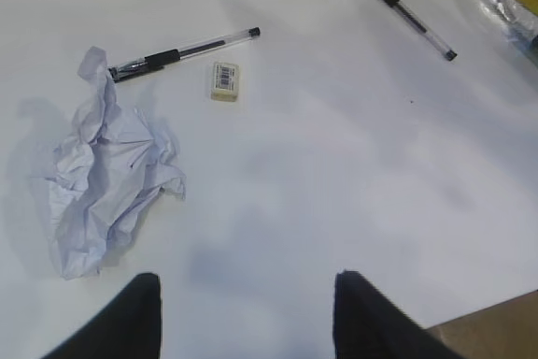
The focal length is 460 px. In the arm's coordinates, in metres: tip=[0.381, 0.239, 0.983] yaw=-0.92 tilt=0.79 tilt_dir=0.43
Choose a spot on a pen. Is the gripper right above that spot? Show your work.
Pen: pixel (447, 51)
Where the gripper would land: (177, 349)
Offset right in the image ≈ 0.254 m
Offset up in the image ≈ 0.287 m
Image right, in the arm's axes = (cos(yaw), sin(yaw)) = (cos(-0.92), sin(-0.92)) = (0.606, -0.796)
Image up, in the arm's axes = (-sin(yaw), cos(yaw)) = (0.796, 0.606)
Move = offset right × image right + offset up × image up = 0.254 × (0.606, -0.796) + 0.287 × (0.796, 0.606) = (0.382, -0.028) m
New position = tip + move = (0.381, 0.239) + (0.382, -0.028) = (0.763, 0.211) m
Length of the move = √(0.382² + (-0.028)²) = 0.383 m
Lined up (within 0.02 m)? 0.383 ≥ 0.02, so no
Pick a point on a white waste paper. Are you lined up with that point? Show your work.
White waste paper: pixel (111, 168)
Where the gripper would land: (177, 349)
Offset right in the image ≈ -0.053 m
Offset up in the image ≈ 0.106 m
Image right, in the arm's axes = (cos(yaw), sin(yaw)) = (cos(-0.92), sin(-0.92)) = (0.606, -0.796)
Image up, in the arm's axes = (-sin(yaw), cos(yaw)) = (0.796, 0.606)
Move = offset right × image right + offset up × image up = -0.053 × (0.606, -0.796) + 0.106 × (0.796, 0.606) = (0.052, 0.106) m
New position = tip + move = (0.381, 0.239) + (0.052, 0.106) = (0.433, 0.345) m
Length of the move = √(0.052² + 0.106²) = 0.118 m
Lined up (within 0.02 m)? 0.118 ≥ 0.02, so no
